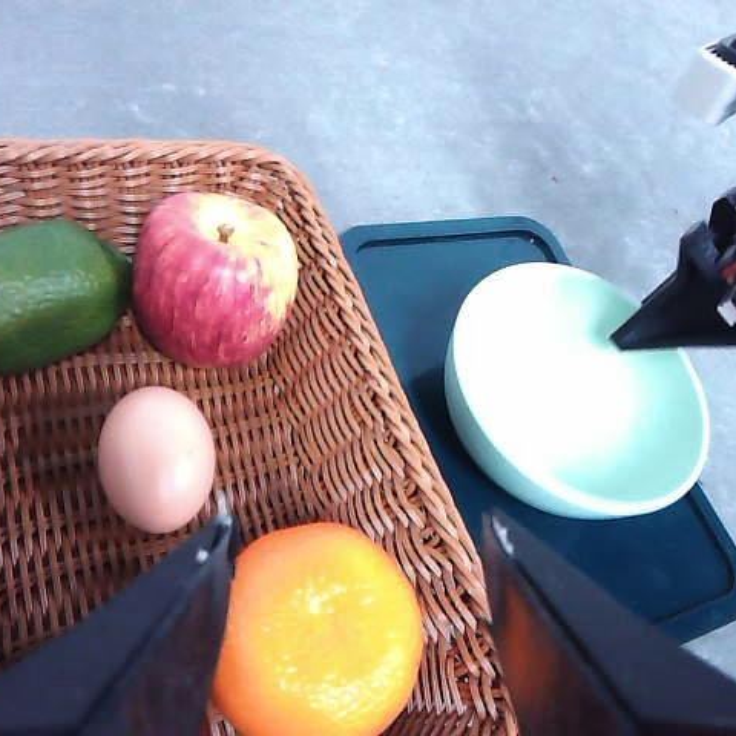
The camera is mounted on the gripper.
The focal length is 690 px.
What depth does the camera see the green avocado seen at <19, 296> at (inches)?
Somewhere near 10.5 inches.
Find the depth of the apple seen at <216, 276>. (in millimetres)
Roughly 279 millimetres from the viewpoint.
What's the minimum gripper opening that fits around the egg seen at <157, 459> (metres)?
About 0.043 metres across.
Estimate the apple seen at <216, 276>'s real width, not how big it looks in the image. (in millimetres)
It's about 69 millimetres across.
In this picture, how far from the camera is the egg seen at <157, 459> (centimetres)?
Maybe 26.2 centimetres.
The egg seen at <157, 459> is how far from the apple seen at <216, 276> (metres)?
Looks like 0.075 metres.
